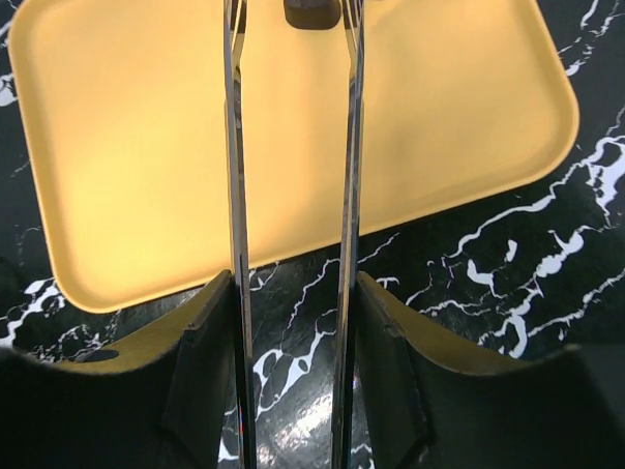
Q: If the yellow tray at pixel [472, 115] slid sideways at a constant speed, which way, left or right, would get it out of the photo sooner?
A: right
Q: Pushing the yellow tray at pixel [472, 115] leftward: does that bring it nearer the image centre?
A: yes
